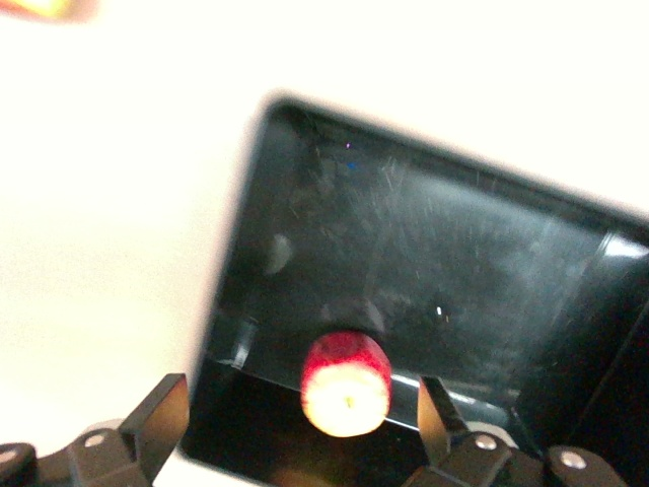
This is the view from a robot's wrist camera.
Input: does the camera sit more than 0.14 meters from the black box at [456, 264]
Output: yep
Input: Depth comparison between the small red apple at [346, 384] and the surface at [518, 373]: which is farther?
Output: surface at [518, 373]
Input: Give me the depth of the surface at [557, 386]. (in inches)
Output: 13.1
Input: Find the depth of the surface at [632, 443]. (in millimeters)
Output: 293
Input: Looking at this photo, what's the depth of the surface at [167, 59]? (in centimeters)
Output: 29.8
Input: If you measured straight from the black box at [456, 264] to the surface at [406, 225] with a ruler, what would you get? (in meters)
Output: 0.052
